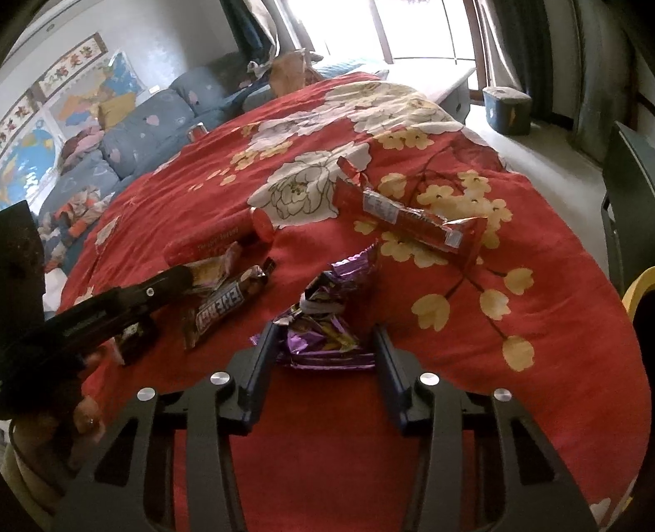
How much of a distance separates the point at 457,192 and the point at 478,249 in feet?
0.14

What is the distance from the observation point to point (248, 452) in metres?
0.09

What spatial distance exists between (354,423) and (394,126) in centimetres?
22.8

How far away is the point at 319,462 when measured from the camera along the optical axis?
8.5 cm

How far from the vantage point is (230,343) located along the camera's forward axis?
0.14m

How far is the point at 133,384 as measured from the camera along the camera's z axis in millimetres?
137

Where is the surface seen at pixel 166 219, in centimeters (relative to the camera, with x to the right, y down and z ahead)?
(-19.7, -5.8, 26.6)

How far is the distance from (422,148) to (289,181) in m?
0.11

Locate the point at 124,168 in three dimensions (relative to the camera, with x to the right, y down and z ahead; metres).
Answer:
(-1.779, -0.857, 1.590)

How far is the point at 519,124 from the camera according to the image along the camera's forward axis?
97.5 centimetres

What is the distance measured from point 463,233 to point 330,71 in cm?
163.4

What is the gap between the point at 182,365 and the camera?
13.7cm

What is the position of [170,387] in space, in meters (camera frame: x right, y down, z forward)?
(-0.101, 0.078, 0.129)

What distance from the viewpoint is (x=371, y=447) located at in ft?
0.27

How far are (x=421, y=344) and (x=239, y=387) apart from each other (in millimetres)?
76

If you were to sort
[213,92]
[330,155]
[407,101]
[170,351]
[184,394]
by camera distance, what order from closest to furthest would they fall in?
[184,394], [170,351], [330,155], [407,101], [213,92]

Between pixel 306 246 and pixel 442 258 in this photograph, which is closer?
pixel 442 258

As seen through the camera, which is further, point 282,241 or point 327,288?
point 282,241

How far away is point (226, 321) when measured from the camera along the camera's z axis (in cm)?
14.6

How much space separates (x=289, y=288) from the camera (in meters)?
0.15

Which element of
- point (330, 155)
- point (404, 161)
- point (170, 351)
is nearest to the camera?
point (170, 351)

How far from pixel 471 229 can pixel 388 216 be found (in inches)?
1.88

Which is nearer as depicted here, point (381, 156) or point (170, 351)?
point (170, 351)
